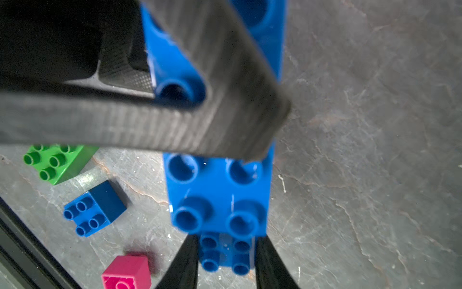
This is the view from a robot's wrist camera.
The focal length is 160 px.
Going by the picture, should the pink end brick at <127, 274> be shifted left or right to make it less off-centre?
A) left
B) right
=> B) right
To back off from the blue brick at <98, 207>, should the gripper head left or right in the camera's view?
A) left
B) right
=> B) right
